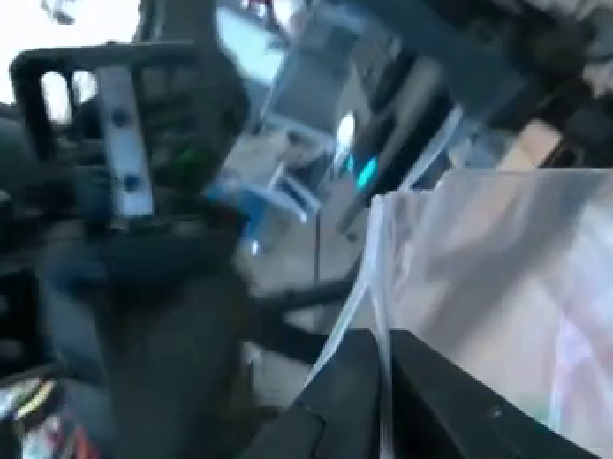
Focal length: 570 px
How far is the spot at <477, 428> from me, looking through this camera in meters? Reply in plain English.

0.067 m from the camera.

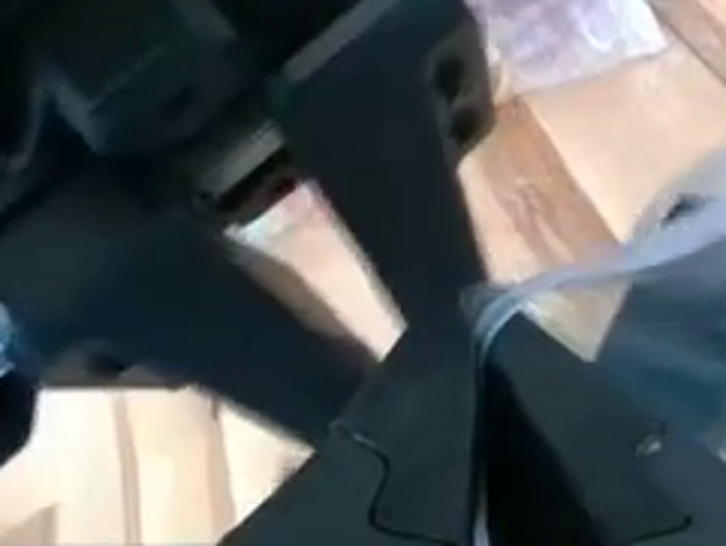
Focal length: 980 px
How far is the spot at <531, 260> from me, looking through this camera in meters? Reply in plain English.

0.382 m from the camera.

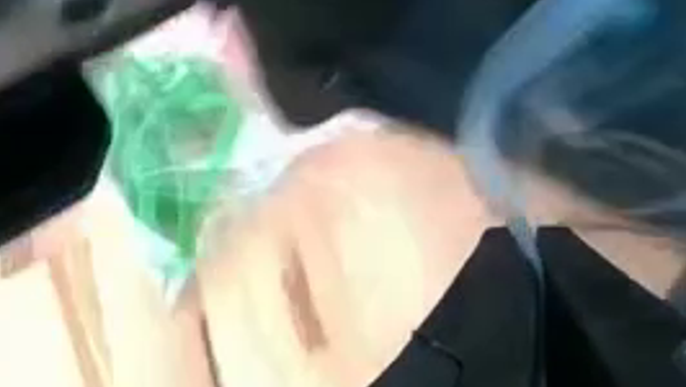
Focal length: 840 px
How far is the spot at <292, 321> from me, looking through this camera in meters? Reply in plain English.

0.334 m from the camera.

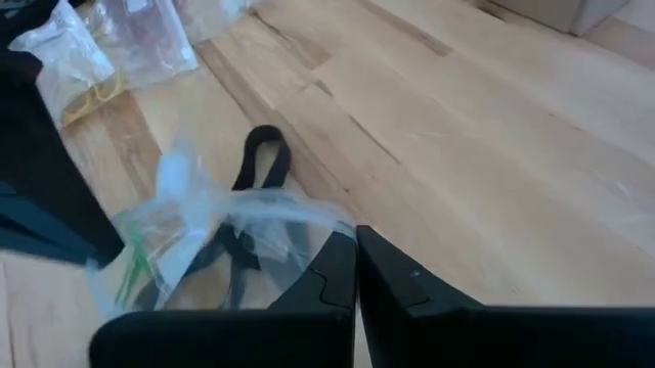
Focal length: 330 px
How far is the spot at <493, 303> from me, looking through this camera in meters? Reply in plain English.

0.158 m from the camera.

